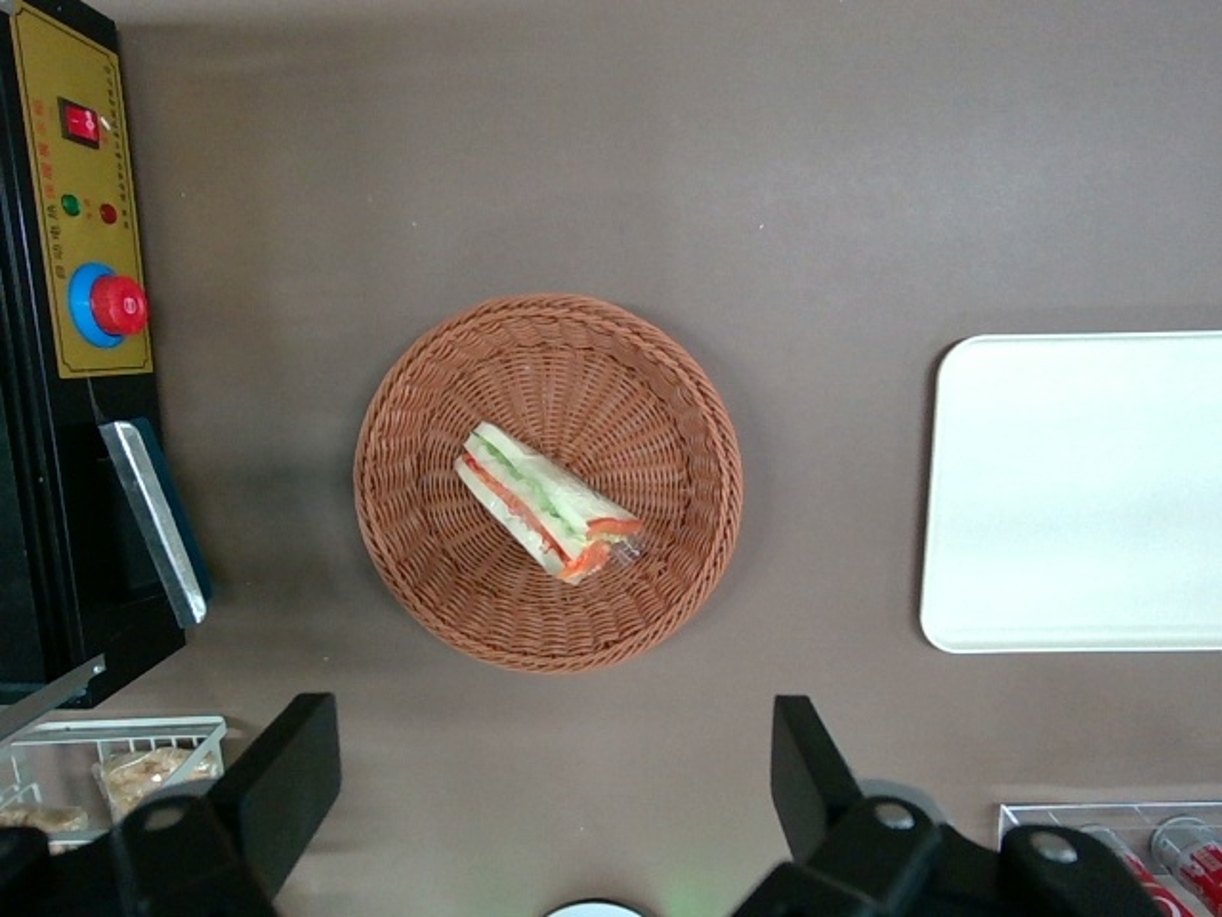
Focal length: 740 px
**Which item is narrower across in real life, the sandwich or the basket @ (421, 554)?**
The sandwich.

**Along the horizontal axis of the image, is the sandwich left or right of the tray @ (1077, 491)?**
Left.

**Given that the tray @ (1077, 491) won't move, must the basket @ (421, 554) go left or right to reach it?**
Right.

